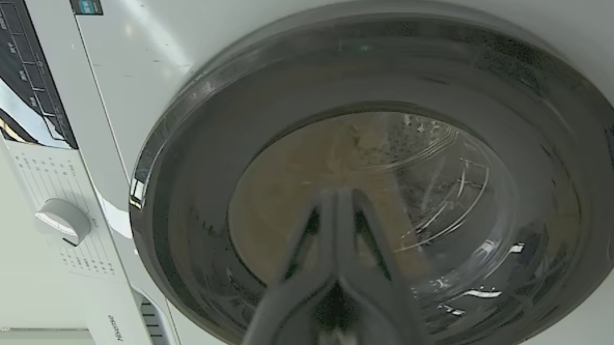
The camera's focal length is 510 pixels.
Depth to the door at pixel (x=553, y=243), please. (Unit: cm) The door at pixel (x=553, y=243) sits about 50.1 cm away.
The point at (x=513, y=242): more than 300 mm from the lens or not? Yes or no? Yes.
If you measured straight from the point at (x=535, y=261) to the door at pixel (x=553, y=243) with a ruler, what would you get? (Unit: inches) Somewhere around 1.3 in.
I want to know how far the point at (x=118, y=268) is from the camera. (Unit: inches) Estimated at 23.3 in.
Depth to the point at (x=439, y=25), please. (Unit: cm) Approximately 35.2 cm.
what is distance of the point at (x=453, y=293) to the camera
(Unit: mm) 609 mm, roughly.
